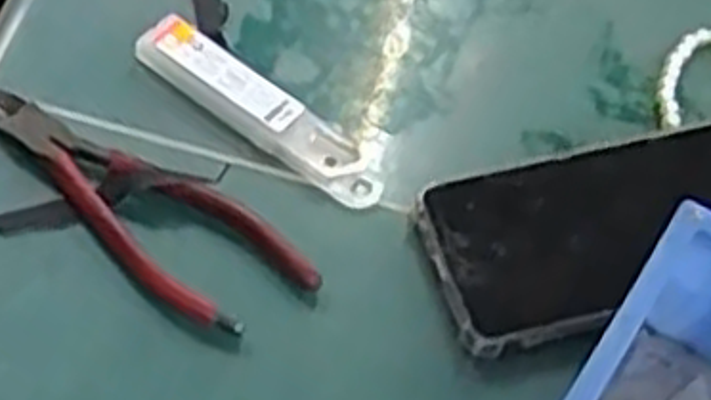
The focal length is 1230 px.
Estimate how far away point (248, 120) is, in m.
0.528
